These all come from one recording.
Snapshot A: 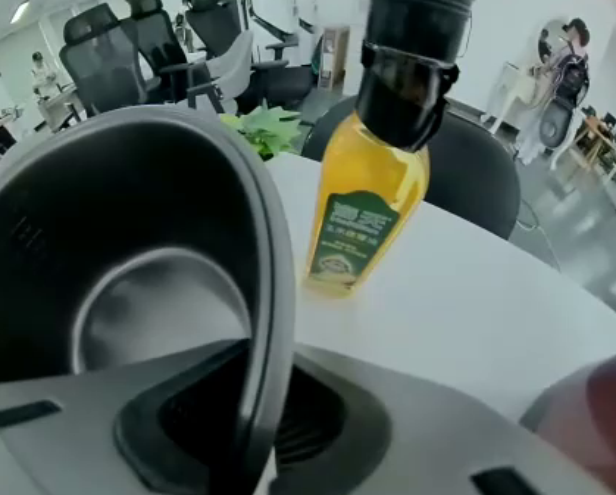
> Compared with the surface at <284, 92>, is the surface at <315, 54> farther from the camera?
yes
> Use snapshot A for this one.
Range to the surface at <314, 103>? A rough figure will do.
roughly 204 cm
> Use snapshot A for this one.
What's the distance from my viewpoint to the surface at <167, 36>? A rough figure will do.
roughly 103 cm
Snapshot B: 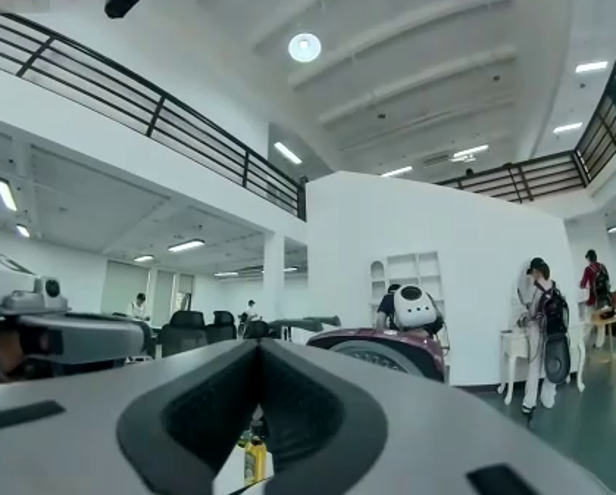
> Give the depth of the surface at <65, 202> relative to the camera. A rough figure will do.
roughly 220 cm
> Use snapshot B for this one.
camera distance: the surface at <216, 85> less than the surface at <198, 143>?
no
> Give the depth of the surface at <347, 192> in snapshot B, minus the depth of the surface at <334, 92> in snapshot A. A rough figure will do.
181 cm
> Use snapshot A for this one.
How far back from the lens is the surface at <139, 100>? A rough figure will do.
roughly 99 cm
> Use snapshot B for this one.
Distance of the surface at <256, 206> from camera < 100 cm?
no
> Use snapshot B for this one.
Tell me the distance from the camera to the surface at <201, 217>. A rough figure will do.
roughly 328 cm
